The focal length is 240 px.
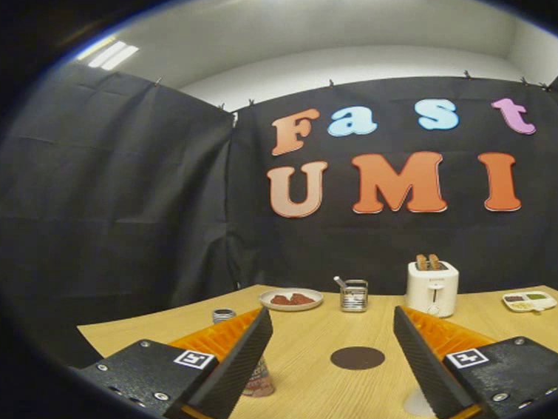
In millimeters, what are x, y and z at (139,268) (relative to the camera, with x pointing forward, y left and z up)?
(1025, 709, -306)

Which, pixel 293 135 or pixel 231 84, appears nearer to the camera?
pixel 293 135

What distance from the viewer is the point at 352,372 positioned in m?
0.318

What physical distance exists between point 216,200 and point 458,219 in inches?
49.36

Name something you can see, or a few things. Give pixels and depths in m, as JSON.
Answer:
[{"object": "coaster", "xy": [357, 357], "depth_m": 0.367}, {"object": "worktop", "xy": [321, 401], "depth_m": 0.248}, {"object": "bottle", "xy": [259, 381], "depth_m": 0.263}]

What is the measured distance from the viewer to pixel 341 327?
1.742ft

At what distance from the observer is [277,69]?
152.0 cm

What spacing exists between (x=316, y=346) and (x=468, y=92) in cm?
128.4

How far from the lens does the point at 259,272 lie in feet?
4.346

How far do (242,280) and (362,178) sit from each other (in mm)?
929

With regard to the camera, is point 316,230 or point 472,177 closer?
point 472,177

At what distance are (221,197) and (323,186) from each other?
2.080ft

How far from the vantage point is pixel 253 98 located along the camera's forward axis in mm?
1546

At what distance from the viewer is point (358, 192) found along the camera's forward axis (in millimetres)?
1021

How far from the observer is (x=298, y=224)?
46.79 inches

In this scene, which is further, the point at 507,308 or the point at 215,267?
the point at 215,267

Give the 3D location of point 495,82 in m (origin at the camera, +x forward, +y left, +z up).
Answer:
(0.636, -0.965, 0.754)

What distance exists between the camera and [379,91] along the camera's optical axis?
99.5 centimetres
